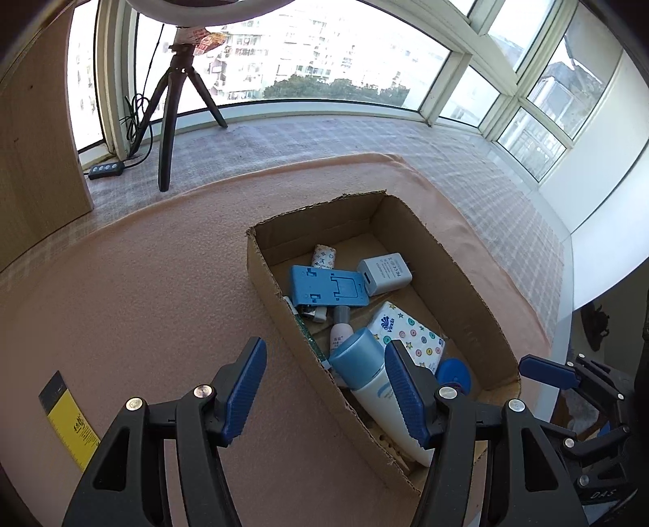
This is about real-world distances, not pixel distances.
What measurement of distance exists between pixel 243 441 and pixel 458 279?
0.817 feet

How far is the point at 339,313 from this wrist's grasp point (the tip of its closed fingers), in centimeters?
8.7

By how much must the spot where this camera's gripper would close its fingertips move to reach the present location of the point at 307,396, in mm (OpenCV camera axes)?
(-15, 65, 61)

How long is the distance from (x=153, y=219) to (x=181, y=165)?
0.114 meters

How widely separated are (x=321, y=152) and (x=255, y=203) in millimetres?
182

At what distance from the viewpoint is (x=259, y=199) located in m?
0.291

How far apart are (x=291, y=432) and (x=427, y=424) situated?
14.7 cm

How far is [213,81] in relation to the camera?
32.2 cm

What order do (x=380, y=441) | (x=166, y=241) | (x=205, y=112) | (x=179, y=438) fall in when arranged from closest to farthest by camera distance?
1. (x=179, y=438)
2. (x=380, y=441)
3. (x=166, y=241)
4. (x=205, y=112)

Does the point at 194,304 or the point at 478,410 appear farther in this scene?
the point at 194,304

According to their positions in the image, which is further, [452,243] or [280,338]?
[452,243]

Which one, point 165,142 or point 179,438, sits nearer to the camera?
point 179,438

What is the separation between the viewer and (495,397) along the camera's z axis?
198 millimetres

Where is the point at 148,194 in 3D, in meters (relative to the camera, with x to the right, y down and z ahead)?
(-0.231, -0.107, 0.252)

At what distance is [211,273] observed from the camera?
0.224m

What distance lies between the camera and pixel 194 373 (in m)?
0.174

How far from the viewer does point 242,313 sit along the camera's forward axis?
213 millimetres

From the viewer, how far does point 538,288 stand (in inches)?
15.71

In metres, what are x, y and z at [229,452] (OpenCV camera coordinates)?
(-0.075, 0.137, 0.149)

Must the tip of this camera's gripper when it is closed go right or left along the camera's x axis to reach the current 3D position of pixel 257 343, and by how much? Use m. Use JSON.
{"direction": "left", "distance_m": 0.031}

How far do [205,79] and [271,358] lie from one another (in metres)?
0.476

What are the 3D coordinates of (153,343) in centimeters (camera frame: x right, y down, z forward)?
(-14.9, 5.8, 17.4)

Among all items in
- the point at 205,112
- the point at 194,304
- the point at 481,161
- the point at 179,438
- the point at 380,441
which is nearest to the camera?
the point at 179,438

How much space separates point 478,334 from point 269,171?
0.331 metres

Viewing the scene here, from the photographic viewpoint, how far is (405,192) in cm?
39.0

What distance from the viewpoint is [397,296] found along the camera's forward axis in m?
0.265

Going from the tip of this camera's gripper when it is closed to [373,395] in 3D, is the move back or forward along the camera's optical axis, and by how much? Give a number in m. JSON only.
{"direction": "forward", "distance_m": 0.029}
